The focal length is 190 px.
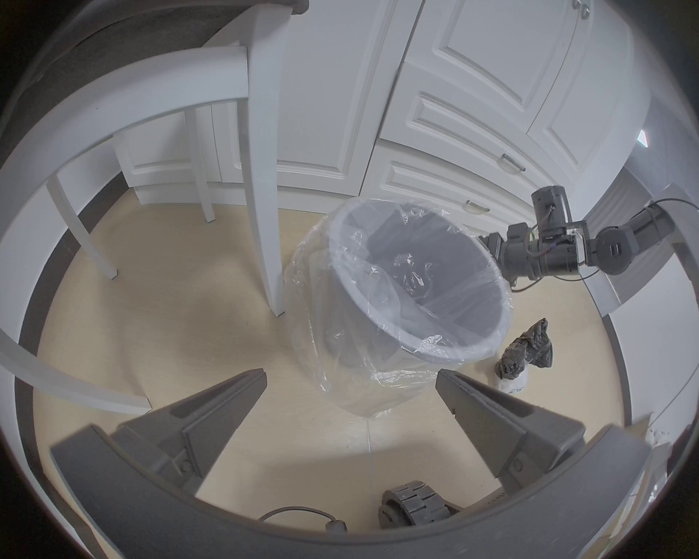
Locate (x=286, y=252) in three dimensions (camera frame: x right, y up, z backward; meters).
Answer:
(-0.157, 0.070, -0.460)

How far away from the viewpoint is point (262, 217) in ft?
0.578

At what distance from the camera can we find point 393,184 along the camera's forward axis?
1.609 feet

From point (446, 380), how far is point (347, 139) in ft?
1.619

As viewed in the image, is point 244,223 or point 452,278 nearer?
point 452,278

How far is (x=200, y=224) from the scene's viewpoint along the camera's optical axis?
448 millimetres

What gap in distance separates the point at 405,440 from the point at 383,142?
2.096 ft

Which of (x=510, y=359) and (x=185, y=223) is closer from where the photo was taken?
(x=510, y=359)

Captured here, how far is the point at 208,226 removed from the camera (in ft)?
1.482

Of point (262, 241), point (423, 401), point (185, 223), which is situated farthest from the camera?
point (185, 223)

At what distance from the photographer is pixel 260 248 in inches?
8.35

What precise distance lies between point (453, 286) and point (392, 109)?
0.391 m

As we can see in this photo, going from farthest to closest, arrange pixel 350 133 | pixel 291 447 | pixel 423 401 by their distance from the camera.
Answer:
1. pixel 350 133
2. pixel 423 401
3. pixel 291 447

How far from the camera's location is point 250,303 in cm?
36.3

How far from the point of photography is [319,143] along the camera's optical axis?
15.38 inches

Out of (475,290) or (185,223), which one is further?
(185,223)

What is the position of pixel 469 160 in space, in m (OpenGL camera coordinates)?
(0.324, 0.322, -0.399)

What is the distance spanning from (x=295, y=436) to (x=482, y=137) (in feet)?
2.489

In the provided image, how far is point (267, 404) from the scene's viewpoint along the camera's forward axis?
0.269 meters

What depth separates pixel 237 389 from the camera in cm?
6.8

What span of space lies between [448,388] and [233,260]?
0.473 meters

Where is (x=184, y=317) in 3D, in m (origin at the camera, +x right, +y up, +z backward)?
(-0.336, -0.075, -0.306)

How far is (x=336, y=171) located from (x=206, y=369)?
0.532 metres
